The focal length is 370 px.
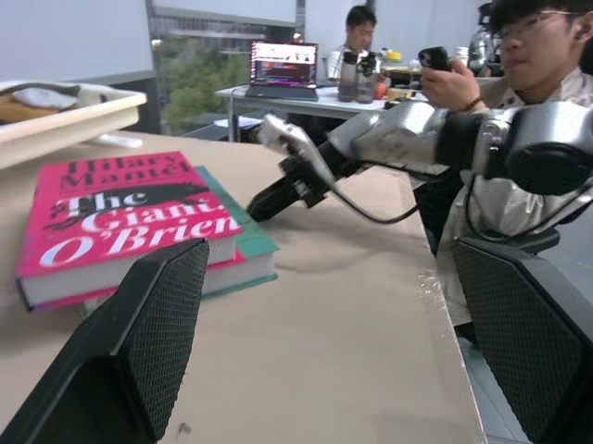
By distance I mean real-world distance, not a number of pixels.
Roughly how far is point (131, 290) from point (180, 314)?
0.049ft

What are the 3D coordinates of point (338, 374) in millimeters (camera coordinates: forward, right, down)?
(254, 28, 104)

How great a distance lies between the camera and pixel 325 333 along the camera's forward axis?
0.29 m

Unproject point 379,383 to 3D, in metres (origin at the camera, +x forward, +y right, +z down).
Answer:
(0.250, 0.056, 0.109)

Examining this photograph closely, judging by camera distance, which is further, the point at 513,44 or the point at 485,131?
the point at 513,44

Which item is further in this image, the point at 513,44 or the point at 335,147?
the point at 513,44

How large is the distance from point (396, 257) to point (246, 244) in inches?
6.26

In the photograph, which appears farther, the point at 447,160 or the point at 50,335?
the point at 447,160

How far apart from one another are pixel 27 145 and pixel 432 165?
0.46 metres

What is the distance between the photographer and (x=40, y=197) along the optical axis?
34.6 cm

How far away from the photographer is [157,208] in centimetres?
33.3

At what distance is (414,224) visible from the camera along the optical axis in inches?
18.02

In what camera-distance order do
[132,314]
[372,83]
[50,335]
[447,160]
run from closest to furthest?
[132,314] < [50,335] < [447,160] < [372,83]

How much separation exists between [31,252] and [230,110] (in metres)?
1.37

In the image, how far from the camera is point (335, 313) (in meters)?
0.31

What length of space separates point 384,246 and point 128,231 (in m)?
0.26

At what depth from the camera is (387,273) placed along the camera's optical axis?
364 millimetres

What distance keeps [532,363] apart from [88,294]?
28.0 cm

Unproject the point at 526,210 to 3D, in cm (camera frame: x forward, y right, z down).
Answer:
(74.6, 46.9, -2.9)

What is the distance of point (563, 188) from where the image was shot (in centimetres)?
30.5

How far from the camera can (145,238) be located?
0.29 metres

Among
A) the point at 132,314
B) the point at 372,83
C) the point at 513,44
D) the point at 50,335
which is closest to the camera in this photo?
the point at 132,314

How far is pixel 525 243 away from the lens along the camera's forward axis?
0.80 meters
